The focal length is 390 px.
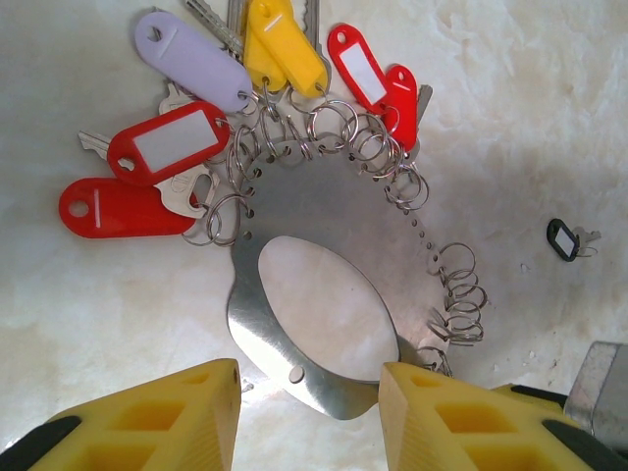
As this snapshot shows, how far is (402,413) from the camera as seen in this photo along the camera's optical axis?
75 millimetres

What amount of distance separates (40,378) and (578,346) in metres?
0.41

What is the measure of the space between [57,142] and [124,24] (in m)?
0.05

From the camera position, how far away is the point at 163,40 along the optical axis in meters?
0.15

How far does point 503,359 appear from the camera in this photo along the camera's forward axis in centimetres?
28.6

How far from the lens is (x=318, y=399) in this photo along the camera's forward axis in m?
0.20

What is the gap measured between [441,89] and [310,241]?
12.9cm

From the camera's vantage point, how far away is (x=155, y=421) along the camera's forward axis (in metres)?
0.07

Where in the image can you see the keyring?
[334,201]

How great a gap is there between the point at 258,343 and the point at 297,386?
0.03 metres

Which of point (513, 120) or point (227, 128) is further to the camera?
point (513, 120)

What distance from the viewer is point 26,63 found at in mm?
129

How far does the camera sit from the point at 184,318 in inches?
6.37

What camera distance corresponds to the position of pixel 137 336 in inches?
6.01

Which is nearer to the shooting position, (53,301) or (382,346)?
(53,301)

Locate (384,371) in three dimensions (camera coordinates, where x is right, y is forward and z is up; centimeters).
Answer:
(1.8, 9.0, -3.1)

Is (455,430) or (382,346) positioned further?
(382,346)

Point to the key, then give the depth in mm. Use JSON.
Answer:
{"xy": [562, 238], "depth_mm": 317}

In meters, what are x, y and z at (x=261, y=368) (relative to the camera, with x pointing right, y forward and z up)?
(-0.022, 0.182, -0.061)
